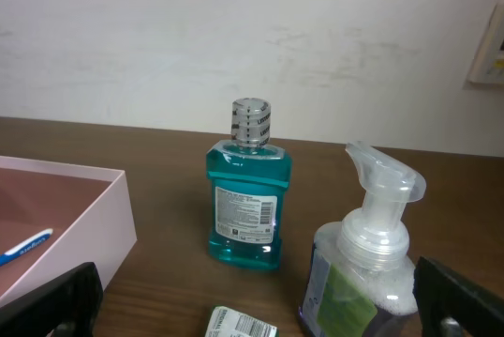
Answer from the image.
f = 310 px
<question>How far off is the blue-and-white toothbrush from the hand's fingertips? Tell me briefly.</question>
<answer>About 333 mm.</answer>
